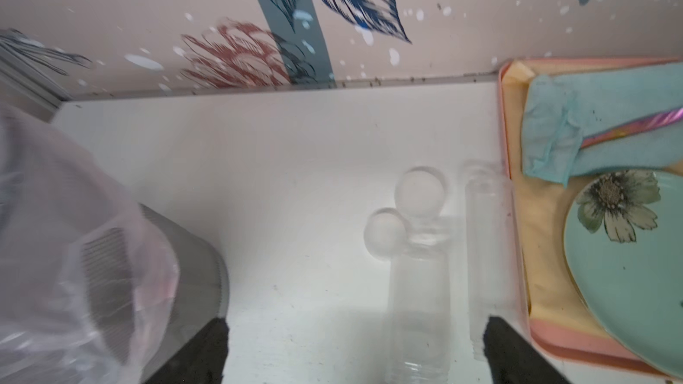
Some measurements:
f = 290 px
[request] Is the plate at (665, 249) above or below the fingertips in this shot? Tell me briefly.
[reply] In the shot, the plate at (665, 249) is above the fingertips.
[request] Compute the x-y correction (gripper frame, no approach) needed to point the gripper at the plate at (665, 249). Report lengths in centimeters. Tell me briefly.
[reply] Go 33.4 cm right and 12.7 cm down.
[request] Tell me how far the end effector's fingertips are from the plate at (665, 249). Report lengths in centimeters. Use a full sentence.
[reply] From the end effector fingertips to the plate at (665, 249) it is 40.2 cm.
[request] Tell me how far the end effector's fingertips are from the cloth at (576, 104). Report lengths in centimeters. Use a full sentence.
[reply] From the end effector fingertips to the cloth at (576, 104) it is 44.6 cm.
